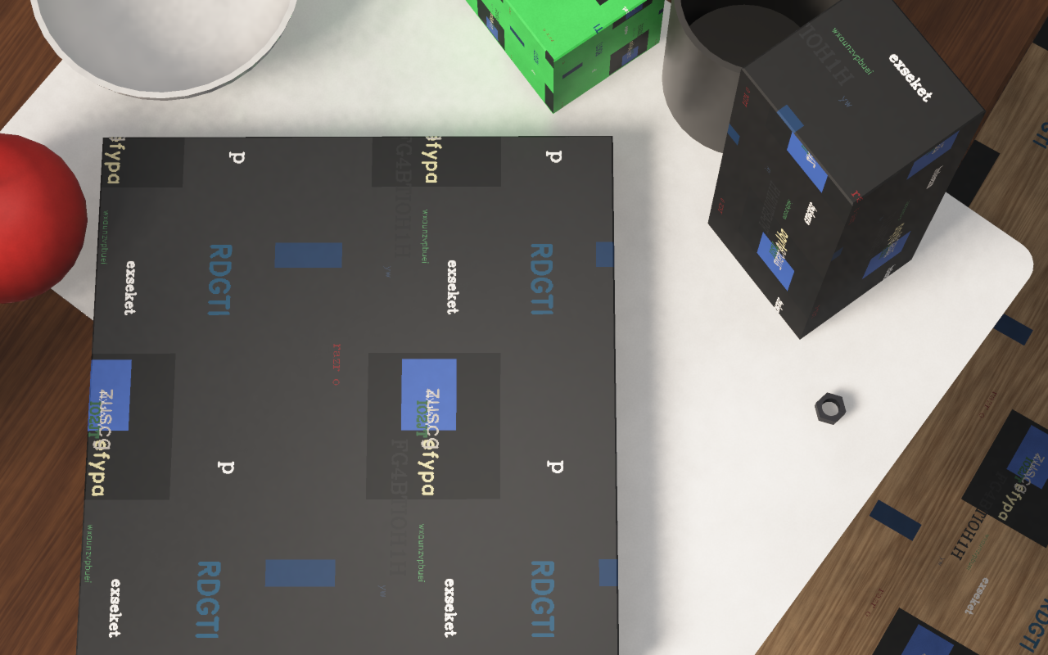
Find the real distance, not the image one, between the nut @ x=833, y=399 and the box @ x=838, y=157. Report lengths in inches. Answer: 7.9 inches.
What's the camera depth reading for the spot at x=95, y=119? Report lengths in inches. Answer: 45.5 inches.
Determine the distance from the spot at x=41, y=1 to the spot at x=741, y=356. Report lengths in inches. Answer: 14.9 inches.
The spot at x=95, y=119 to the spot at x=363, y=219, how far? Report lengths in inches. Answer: 5.9 inches.
